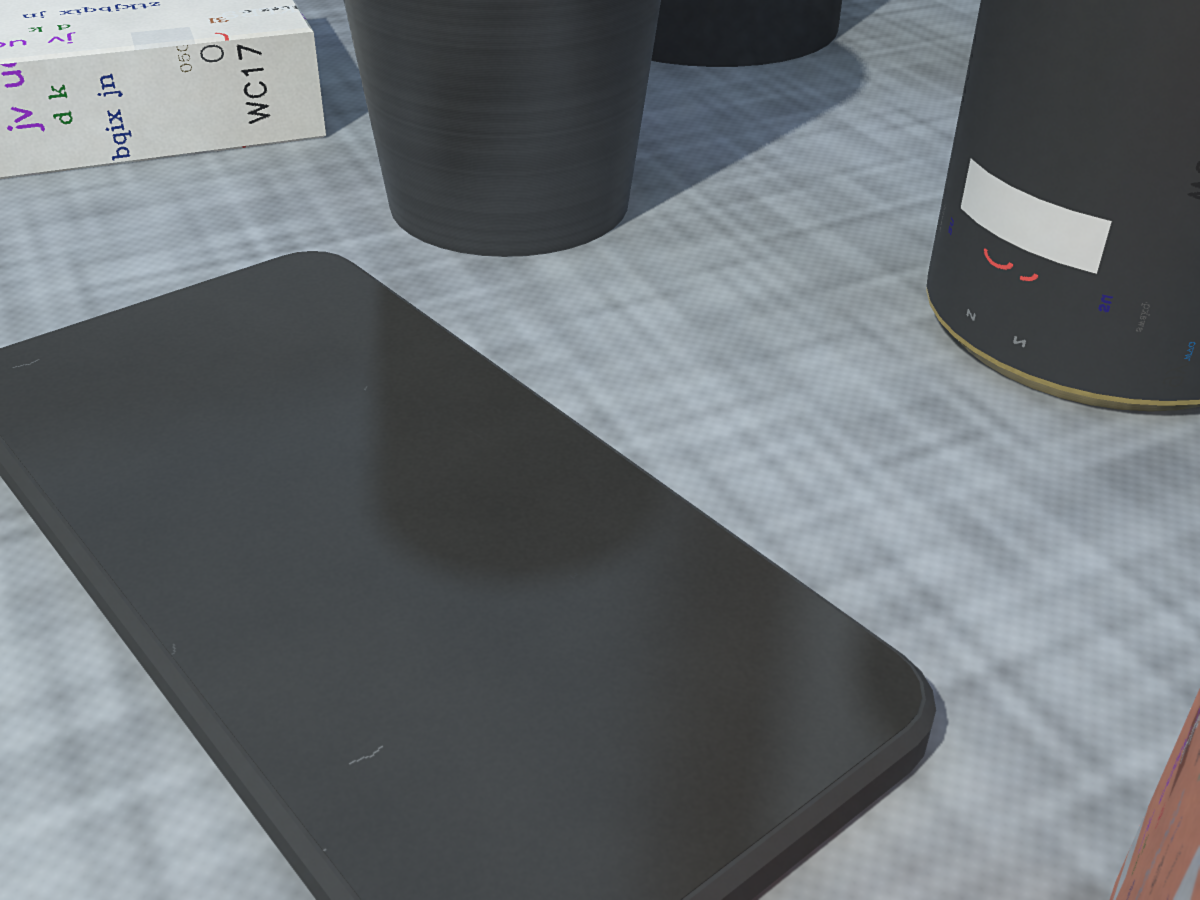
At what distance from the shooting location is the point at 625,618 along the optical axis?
16.5 cm

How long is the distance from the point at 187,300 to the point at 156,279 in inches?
1.08

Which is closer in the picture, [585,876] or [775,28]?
[585,876]

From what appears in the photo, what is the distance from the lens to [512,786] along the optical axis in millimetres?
143

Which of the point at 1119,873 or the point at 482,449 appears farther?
the point at 482,449

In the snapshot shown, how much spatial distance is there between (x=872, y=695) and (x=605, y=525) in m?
0.046

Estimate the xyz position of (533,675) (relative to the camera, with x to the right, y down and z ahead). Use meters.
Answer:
(-0.008, 0.028, 0.157)

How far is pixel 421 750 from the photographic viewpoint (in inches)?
5.80

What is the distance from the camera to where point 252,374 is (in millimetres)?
210

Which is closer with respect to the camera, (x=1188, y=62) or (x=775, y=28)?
(x=1188, y=62)

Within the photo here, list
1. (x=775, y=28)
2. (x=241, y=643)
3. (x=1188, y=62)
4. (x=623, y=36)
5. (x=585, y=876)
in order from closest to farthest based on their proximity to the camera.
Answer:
(x=585, y=876) → (x=241, y=643) → (x=1188, y=62) → (x=623, y=36) → (x=775, y=28)

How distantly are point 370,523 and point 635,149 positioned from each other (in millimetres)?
123

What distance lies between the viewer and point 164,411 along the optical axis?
0.661 ft

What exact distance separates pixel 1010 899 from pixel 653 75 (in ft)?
0.851

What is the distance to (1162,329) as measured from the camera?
0.206 metres

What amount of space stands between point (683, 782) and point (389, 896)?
0.035m

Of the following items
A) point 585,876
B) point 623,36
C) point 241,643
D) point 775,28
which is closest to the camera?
point 585,876

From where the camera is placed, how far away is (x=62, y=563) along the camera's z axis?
0.184 m

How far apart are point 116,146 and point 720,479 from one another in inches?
6.93

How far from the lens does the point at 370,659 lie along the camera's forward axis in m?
0.159

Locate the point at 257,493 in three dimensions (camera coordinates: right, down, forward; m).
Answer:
(-0.050, 0.006, 0.185)

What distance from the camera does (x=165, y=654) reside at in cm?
15.9

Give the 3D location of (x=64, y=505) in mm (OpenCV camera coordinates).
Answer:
(-77, 8, 182)
